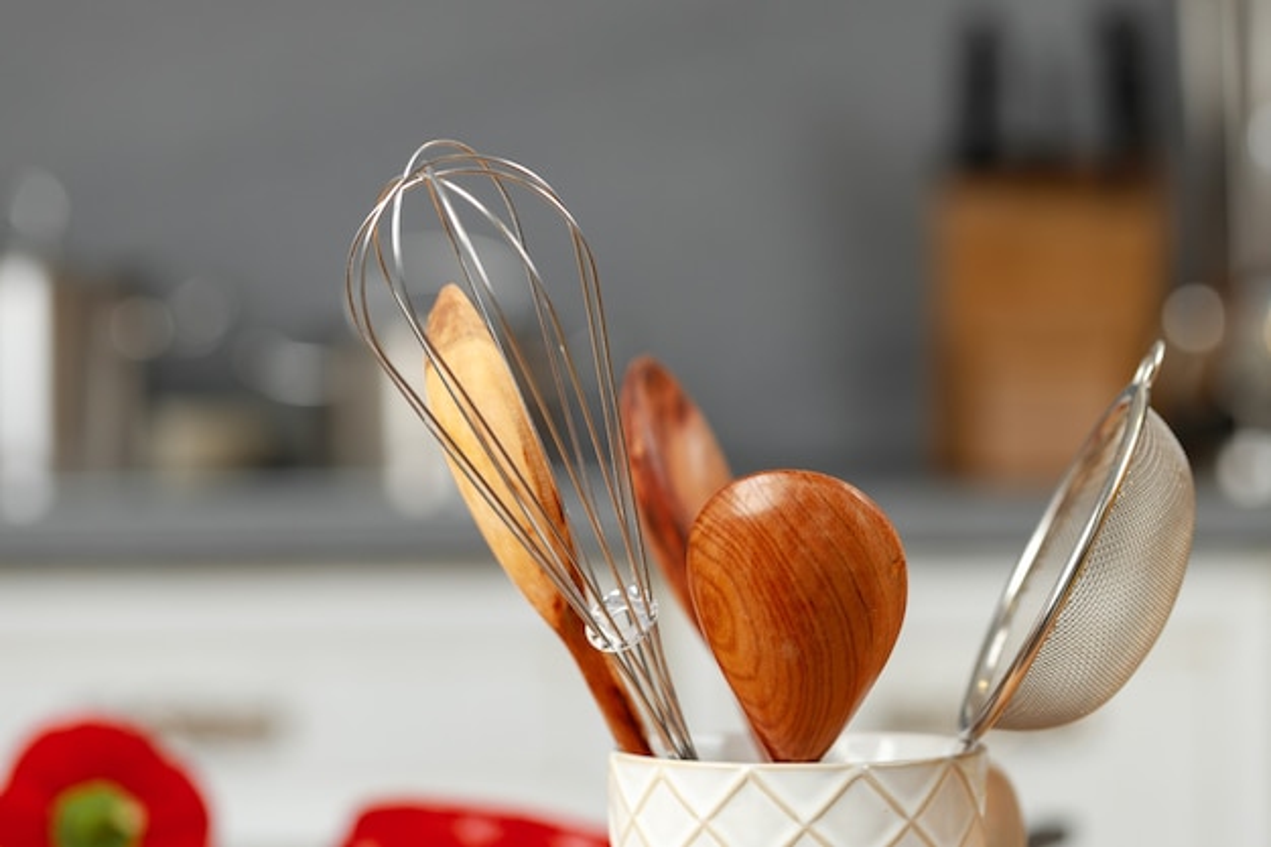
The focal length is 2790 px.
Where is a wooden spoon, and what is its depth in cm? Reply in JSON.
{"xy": [514, 488], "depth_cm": 69.7}
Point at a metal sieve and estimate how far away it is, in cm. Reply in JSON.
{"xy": [1091, 573], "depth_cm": 71.4}
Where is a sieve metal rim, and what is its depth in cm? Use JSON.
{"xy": [1048, 614], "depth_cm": 69.9}
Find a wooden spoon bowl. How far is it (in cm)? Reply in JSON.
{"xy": [796, 602], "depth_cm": 67.4}
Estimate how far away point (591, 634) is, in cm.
70.4
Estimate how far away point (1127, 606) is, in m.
0.72
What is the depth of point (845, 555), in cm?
67.5
